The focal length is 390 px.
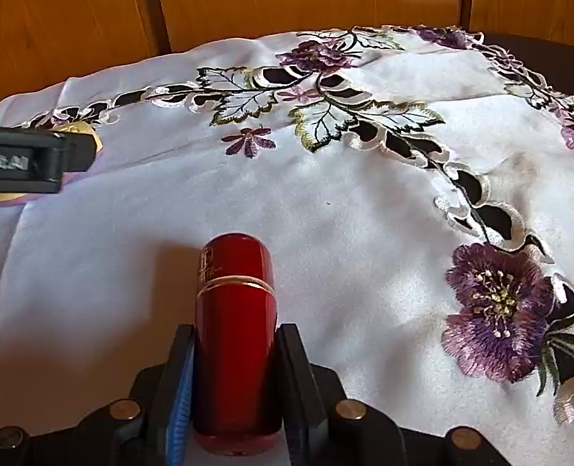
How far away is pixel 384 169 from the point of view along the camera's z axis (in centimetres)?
18.9

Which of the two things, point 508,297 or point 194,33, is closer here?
point 508,297

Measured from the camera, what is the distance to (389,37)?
322 millimetres

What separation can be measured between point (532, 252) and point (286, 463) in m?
0.130

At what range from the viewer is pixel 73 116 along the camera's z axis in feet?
0.809

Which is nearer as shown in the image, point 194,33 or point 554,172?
point 554,172

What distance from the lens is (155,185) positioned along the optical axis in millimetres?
186

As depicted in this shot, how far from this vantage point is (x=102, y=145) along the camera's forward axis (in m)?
0.213

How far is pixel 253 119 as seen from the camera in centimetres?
22.5

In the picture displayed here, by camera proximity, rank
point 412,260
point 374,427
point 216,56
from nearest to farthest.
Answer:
point 374,427, point 412,260, point 216,56

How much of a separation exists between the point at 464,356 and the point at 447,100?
0.186 meters

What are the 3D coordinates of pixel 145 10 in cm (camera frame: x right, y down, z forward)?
(-13.8, -23.1, 33.0)

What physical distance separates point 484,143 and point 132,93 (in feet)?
0.807

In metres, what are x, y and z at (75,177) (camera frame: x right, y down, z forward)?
(-0.118, -0.032, 0.194)

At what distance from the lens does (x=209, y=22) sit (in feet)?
1.182

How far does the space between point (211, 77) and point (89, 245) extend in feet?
0.557

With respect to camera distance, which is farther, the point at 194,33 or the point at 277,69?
the point at 194,33

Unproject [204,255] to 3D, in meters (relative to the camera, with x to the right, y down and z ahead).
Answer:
(-0.028, 0.008, 0.130)

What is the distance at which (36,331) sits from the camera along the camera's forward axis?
0.125 m

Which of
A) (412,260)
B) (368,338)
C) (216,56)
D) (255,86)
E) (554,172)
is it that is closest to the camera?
(368,338)

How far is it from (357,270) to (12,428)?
0.126m

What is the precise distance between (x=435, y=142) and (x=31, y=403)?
230 millimetres

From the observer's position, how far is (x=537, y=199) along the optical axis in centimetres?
17.2
